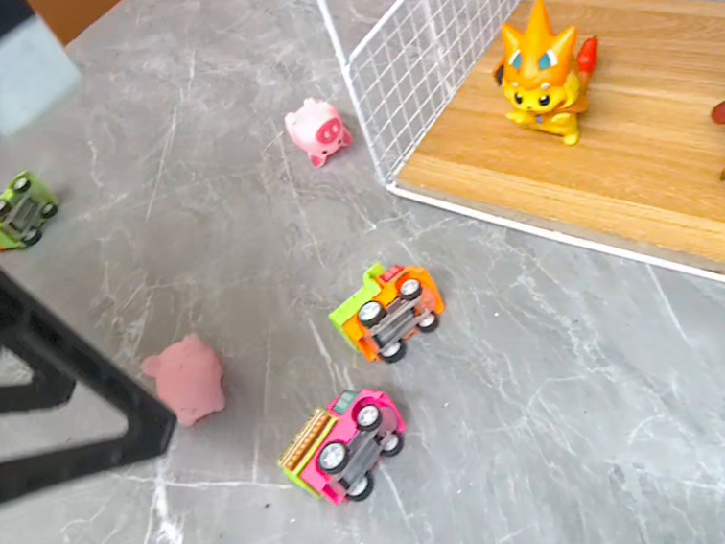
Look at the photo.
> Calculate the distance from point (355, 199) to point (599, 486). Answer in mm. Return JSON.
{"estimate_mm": 223}
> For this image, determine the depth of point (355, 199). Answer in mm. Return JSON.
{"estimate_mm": 406}
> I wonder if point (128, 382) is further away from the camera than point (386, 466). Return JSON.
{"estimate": false}
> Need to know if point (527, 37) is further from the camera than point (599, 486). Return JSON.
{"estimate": true}
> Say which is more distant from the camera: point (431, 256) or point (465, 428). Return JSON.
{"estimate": "point (431, 256)"}
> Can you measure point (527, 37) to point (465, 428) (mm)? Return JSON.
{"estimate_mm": 182}
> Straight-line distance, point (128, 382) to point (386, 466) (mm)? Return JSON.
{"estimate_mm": 126}
